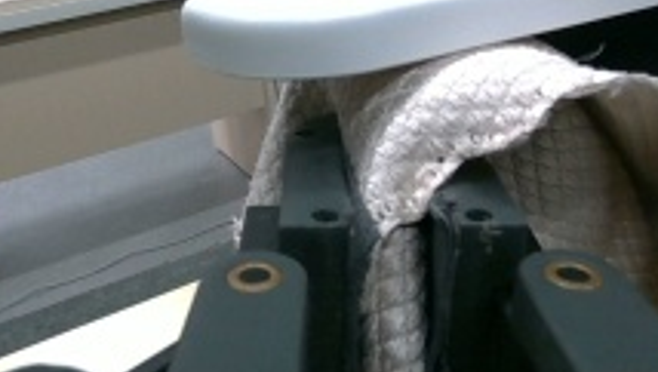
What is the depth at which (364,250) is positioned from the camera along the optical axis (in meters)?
0.085

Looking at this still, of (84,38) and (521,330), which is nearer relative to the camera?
(521,330)

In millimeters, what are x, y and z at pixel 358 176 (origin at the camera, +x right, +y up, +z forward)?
(4, 1, 91)

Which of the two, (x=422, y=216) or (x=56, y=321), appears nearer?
(x=422, y=216)

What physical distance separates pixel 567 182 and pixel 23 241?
6.976 feet

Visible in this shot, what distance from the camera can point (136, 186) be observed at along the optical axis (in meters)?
2.282

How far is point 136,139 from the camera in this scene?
172.0 cm

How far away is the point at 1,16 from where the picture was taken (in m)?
1.412

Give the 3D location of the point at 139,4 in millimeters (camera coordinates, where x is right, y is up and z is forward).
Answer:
(-458, 439, 1573)

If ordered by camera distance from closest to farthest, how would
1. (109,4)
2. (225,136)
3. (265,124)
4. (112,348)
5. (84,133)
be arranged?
(112,348) < (109,4) < (84,133) < (265,124) < (225,136)

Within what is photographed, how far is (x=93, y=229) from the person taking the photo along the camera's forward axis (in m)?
2.038

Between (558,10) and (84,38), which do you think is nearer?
(558,10)

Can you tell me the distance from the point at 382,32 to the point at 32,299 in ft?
6.081

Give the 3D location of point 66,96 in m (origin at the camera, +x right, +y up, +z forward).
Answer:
(-0.631, 0.215, 1.576)

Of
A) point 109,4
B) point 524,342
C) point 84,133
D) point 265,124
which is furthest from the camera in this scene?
point 265,124

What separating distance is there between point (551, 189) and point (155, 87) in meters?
1.654

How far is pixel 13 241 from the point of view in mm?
2018

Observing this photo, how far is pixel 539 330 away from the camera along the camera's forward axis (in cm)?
6.7

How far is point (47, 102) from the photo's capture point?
5.119 feet

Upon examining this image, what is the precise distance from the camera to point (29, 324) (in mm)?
1653

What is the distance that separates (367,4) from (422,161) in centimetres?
2.2

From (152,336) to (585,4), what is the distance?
1.605ft

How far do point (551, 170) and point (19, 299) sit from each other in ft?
6.087
